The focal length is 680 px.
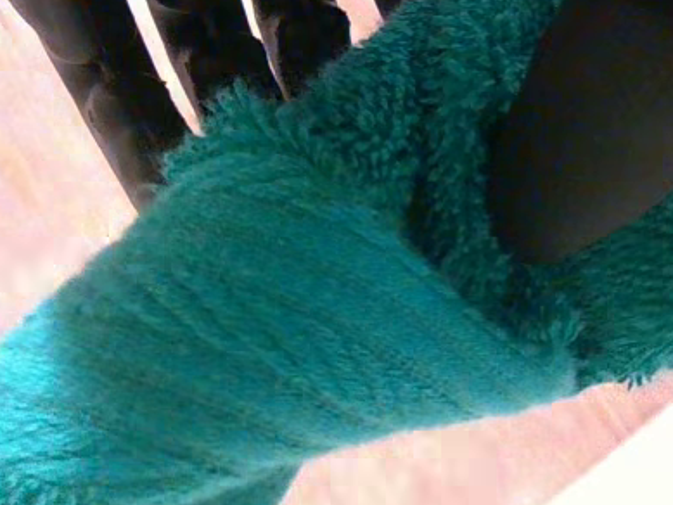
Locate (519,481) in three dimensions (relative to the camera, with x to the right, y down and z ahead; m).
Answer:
(0.190, 0.238, 0.686)

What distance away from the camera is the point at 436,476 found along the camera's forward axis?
0.680 m

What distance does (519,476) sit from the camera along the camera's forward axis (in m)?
0.686

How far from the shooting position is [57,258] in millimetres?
670

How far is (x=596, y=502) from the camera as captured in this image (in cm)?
63.4

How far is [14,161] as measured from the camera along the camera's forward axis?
0.671 meters

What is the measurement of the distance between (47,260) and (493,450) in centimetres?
48.0

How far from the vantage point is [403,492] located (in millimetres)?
677

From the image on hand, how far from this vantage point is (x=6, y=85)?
2.207 ft

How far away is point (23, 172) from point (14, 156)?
17 mm

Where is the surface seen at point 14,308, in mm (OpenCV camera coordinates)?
(-305, 54, 666)

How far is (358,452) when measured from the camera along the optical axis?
674 mm
